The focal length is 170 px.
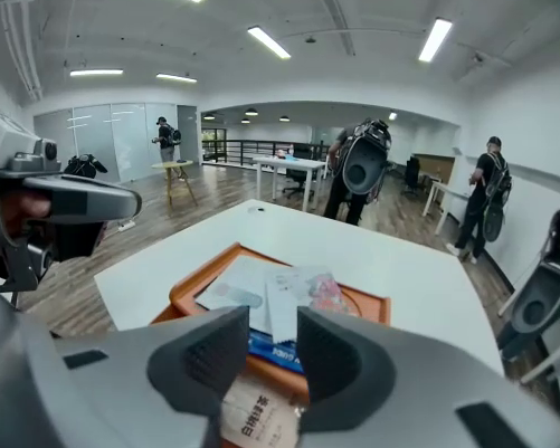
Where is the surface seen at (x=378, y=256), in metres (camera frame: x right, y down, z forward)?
(0.253, 0.083, 0.397)

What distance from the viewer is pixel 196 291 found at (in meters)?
0.19

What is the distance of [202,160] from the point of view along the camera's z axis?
5367 mm

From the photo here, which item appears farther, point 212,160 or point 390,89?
point 212,160

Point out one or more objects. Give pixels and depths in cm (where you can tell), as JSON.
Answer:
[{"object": "white printed packet", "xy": [256, 419]}, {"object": "blue packet", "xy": [272, 349], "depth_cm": 13.2}]

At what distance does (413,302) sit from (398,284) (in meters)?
0.05

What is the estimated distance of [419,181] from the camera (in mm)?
3933

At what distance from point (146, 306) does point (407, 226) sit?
3.06m

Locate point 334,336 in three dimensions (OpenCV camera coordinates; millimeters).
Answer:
(24, 50, 65)

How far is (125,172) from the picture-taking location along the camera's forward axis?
3640mm

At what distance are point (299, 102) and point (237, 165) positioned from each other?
2746 millimetres

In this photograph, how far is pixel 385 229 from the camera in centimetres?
216.9

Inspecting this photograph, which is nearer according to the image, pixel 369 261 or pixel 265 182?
pixel 369 261

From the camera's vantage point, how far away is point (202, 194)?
300.7 centimetres

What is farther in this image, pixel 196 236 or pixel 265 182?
pixel 265 182

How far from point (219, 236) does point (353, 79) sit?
4528mm

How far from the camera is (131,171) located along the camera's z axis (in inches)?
148.23

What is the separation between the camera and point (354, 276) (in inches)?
13.12
